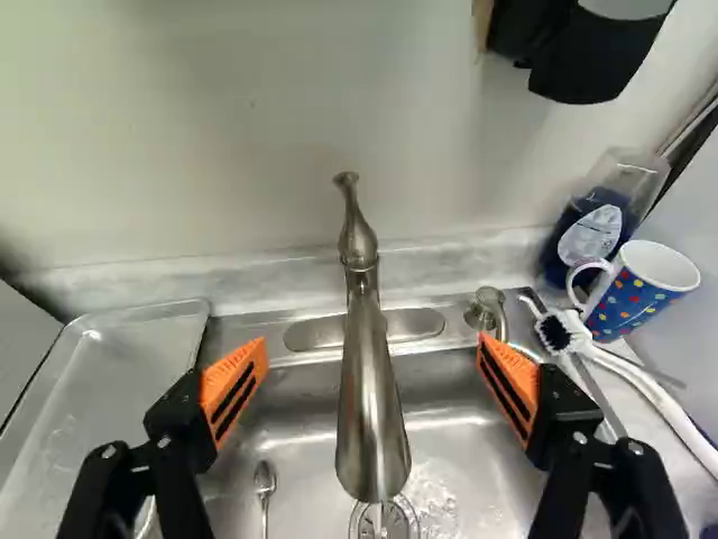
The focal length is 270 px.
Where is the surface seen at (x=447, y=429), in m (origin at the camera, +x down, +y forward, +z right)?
(0.277, 0.501, 0.143)

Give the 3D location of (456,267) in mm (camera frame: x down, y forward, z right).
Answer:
(-25, 465, 148)

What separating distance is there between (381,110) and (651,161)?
1.062ft

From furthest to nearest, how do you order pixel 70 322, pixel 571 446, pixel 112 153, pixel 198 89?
1. pixel 70 322
2. pixel 112 153
3. pixel 198 89
4. pixel 571 446

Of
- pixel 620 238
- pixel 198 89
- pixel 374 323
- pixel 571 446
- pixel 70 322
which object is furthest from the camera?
pixel 70 322

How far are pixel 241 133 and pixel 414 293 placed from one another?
1.132 ft

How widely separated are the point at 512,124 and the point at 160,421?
0.418 metres

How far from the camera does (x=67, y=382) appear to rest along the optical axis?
1.194 feet

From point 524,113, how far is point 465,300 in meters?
0.278

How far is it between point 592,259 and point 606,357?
0.138 metres

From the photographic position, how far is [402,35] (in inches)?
9.86

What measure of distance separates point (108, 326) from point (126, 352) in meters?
0.073

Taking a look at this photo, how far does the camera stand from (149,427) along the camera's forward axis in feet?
0.330

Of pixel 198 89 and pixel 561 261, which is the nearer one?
pixel 198 89

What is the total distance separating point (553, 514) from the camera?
3.12 inches

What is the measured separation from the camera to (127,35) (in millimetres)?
222

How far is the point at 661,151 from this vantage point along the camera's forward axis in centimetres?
35.1

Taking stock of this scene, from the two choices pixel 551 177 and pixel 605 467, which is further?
pixel 551 177

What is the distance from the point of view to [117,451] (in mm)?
100

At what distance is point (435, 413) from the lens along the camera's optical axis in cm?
50.6

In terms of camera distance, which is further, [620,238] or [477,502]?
[477,502]

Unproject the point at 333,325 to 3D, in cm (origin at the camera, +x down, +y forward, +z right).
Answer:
(7.0, 43.2, -6.0)

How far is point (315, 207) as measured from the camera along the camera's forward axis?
380 millimetres
